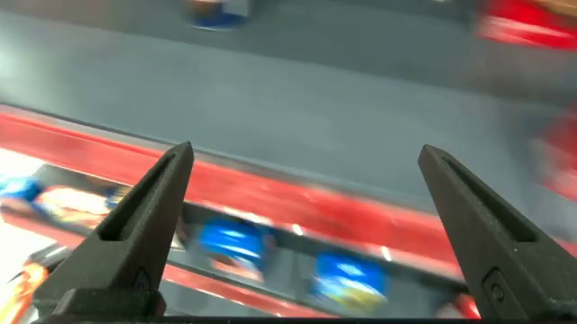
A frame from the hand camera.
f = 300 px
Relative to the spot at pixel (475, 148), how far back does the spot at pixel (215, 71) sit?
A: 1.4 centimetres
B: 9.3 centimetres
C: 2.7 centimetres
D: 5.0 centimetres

D

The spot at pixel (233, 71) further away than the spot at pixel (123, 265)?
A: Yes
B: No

A

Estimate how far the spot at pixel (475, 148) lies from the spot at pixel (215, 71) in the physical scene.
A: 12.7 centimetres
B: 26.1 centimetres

B

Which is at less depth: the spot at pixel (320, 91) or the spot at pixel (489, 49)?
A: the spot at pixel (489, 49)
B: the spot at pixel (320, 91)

B

